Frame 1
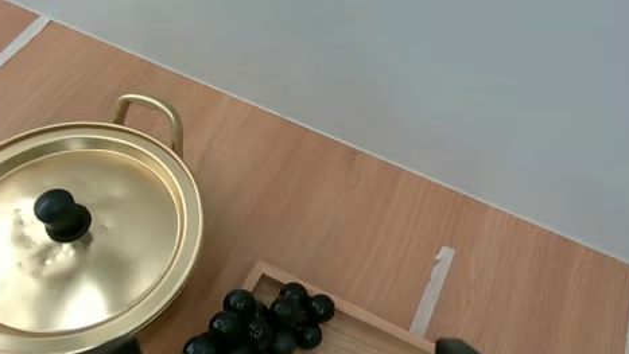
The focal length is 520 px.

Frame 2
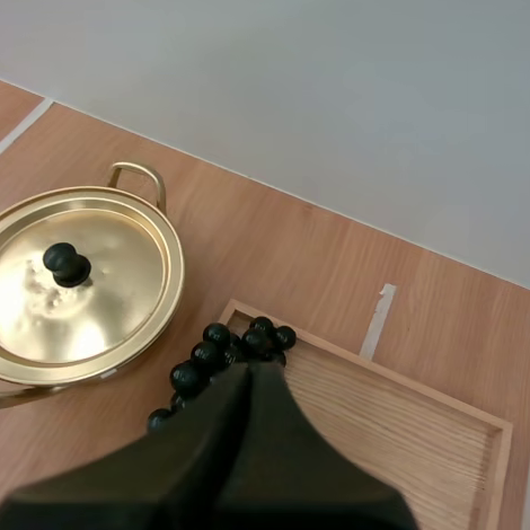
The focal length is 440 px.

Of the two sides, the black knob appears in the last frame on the left.
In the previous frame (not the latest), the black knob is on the left.
